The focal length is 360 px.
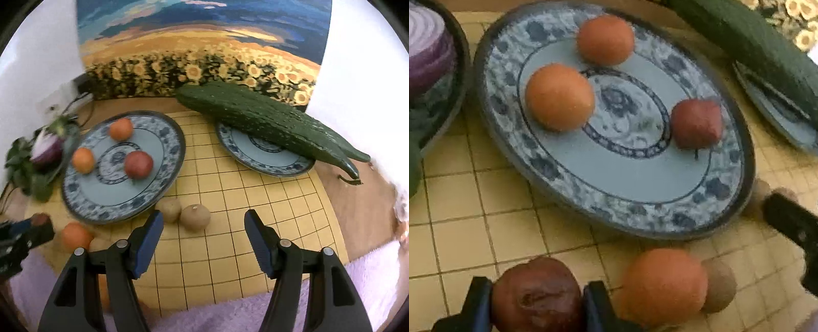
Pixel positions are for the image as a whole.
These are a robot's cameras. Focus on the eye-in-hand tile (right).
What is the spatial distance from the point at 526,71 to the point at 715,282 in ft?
0.489

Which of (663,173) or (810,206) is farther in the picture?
(810,206)

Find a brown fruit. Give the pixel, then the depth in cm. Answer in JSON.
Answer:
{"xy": [718, 288], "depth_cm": 15.6}

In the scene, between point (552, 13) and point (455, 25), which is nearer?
point (455, 25)

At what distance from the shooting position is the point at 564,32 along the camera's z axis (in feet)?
0.752

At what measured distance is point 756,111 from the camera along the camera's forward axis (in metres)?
0.300

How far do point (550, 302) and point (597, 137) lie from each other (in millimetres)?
111

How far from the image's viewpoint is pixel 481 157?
0.163m

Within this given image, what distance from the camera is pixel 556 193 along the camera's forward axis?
148 millimetres

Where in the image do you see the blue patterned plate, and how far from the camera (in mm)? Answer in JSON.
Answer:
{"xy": [609, 211], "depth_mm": 164}

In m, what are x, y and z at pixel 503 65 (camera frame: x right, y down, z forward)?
(-0.059, -0.056, 0.188)

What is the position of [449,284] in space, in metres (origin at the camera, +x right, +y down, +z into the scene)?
(-0.063, 0.047, 0.127)

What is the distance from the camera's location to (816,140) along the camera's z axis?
1.060ft

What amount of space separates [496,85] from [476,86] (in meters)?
0.019

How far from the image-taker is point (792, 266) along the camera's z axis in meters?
0.220

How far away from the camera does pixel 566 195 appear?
15.4 cm

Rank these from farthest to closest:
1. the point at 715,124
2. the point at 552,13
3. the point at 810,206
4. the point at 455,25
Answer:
1. the point at 810,206
2. the point at 552,13
3. the point at 715,124
4. the point at 455,25

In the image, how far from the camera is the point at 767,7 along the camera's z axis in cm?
34.8

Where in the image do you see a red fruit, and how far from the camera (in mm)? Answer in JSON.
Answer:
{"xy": [696, 124], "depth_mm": 201}
